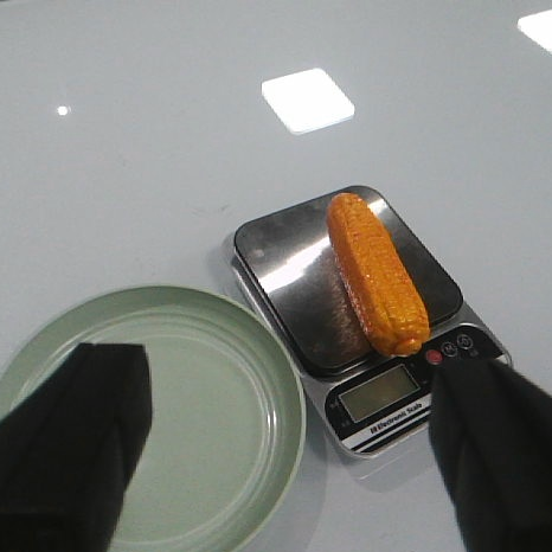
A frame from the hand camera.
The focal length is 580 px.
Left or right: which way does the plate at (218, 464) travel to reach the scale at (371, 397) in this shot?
Right.
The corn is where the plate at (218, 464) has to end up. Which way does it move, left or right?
Right.
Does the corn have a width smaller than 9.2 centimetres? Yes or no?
Yes.
